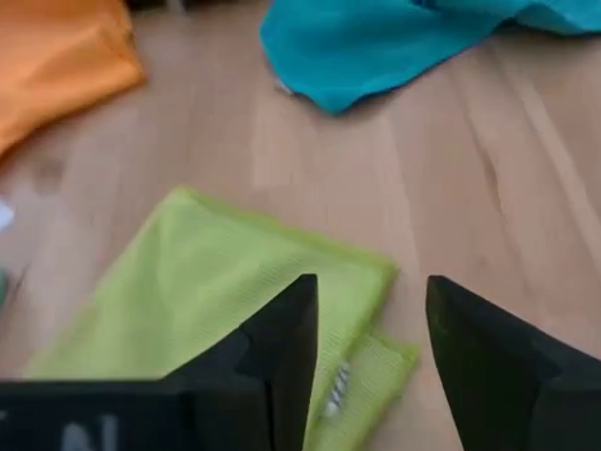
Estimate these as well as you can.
left or right for the cloth located at (211, 259)
=> Left.
Is the orange towel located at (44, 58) found on the right side of the jaws from the camera's view? (yes/no)
=> No.
how far do I still have to push forward to be even with the cloth located at (211, 259)
Answer in centimeters. Round it.
=> 11 centimeters.
64 centimeters forward along the gripper axis — would that still leave it short of the orange towel? (yes/no)
=> No.
